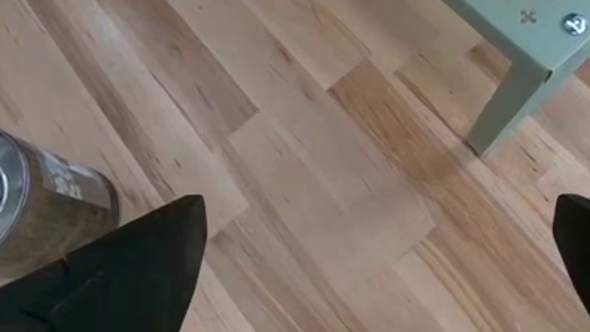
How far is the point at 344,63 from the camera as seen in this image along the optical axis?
0.341 meters

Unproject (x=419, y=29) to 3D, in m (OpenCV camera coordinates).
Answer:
(0.091, -0.099, 0.337)

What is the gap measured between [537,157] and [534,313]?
0.316 feet

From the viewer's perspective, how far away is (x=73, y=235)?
0.297 metres

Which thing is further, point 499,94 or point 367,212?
point 367,212

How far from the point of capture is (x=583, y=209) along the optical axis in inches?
3.61

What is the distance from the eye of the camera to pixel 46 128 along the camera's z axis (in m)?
0.371

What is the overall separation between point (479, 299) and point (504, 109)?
12.2cm

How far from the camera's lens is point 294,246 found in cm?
31.4

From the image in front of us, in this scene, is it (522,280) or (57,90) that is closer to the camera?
(522,280)

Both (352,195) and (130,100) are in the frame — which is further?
(130,100)

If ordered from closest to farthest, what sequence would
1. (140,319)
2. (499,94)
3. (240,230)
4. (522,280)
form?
(140,319)
(499,94)
(522,280)
(240,230)

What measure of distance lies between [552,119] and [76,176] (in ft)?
0.994

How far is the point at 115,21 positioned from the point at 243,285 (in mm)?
230

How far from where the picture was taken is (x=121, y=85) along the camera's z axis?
0.370 metres

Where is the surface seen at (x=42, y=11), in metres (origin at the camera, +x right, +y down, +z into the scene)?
(-0.204, -0.126, 0.403)

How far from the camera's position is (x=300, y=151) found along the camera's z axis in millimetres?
330

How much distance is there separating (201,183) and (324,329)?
125 mm

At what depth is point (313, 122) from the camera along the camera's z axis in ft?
1.095

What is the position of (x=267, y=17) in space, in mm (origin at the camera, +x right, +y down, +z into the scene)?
(-20, -113, 363)

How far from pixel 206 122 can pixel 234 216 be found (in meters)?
0.072

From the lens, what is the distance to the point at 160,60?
37.0 cm

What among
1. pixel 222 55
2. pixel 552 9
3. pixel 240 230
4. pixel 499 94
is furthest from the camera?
pixel 222 55
